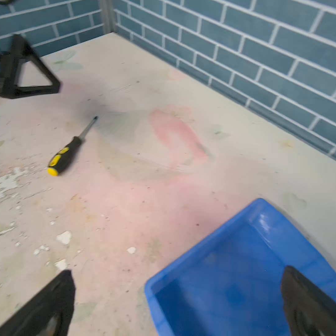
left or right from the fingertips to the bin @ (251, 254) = right
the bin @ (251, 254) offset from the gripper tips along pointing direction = 15.5 centimeters
